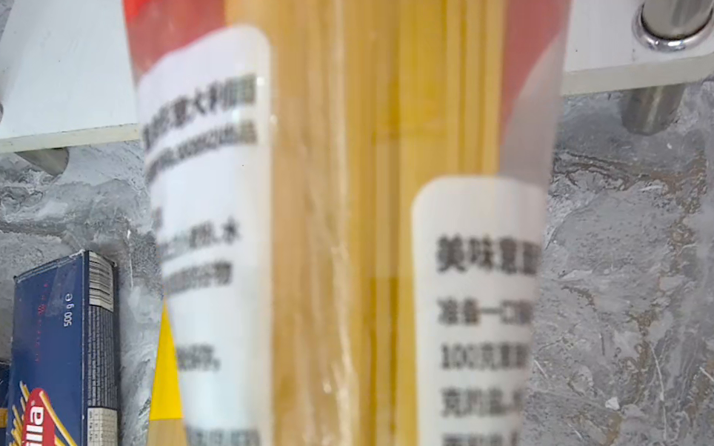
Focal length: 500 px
<question>Tell me the distance between pixel (563, 421) and pixel (98, 241). Give it in cm. Tell me briefly.</question>
<answer>I get 35.8 cm.</answer>
<question>Give the depth of pixel (601, 138) relative to the camera. Give it in cm. Tell me briefly.</question>
<answer>Its depth is about 29.4 cm.</answer>
<question>Could you figure out which of pixel (63, 12) and pixel (563, 421) is farther away? Tell me briefly.</question>
<answer>Looks like pixel (63, 12).</answer>
<question>Depth reading at pixel (607, 390), in cm? Tell me briefly.</question>
<answer>That's 24.1 cm.</answer>
<question>How far does the camera sit from pixel (3, 104), in cm? Tell me briefly.</question>
<answer>That's 39.5 cm.</answer>
<question>Is the separation between pixel (98, 241) and the camera under 20 cm? Answer yes or no.</question>
<answer>no</answer>
<question>At what distance from the camera does pixel (446, 183) appear, in cm? Tell me briefly.</question>
<answer>About 5.3 cm from the camera.</answer>
